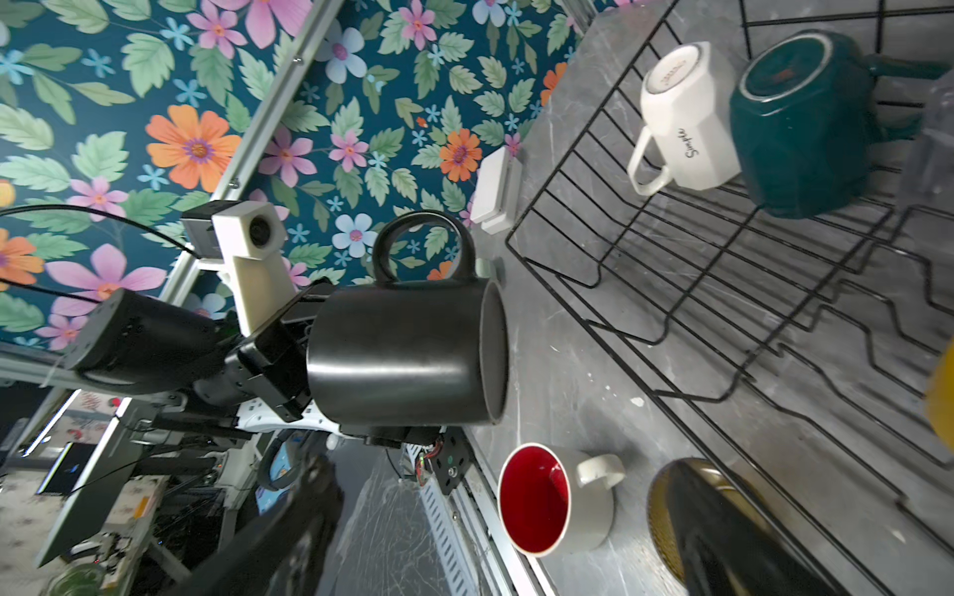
Question: If the gripper stays where it is, which is farther from its fingertips, the black mug seen at (409, 361) or the white mug seen at (690, 83)?
Answer: the white mug

Question: Tell me whether the black mug seen at (409, 361) needs to go down or up in the image to reach the dark green mug seen at (803, 118).
Answer: up

Question: Toward which side of the frame must the black mug seen at (409, 361) be moved to get to the dark green mug seen at (803, 118)? Say left or right.
Answer: right

